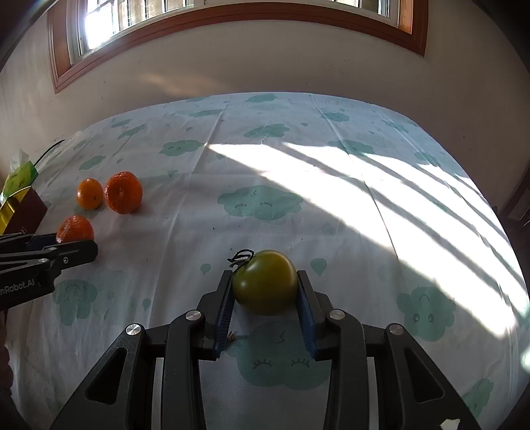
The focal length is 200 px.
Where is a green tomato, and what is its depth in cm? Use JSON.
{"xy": [265, 284], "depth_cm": 9.6}
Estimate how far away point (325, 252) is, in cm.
14.1
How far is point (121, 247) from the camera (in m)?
0.143
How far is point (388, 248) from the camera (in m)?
0.142
